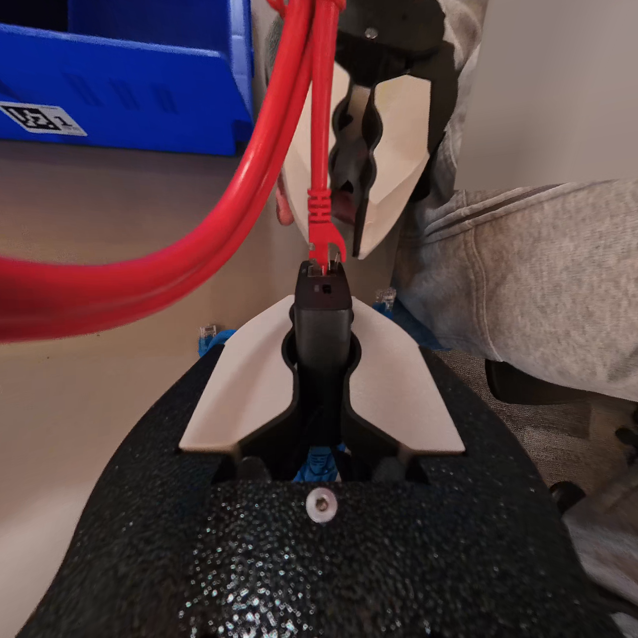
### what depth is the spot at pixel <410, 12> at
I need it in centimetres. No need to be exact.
13cm

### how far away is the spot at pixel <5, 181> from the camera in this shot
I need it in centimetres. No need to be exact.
21cm

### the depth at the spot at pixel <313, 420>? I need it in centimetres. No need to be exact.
10cm

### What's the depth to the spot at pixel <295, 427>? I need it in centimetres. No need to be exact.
8cm

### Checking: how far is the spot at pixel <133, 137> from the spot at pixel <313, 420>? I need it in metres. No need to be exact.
0.26m

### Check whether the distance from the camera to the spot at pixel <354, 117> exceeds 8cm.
yep

